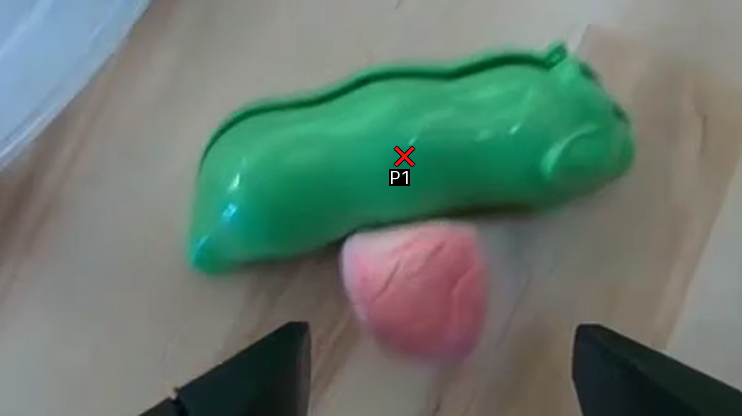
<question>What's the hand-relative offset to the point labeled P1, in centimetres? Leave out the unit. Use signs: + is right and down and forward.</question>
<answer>(-0.7, -3.0, +2.5)</answer>
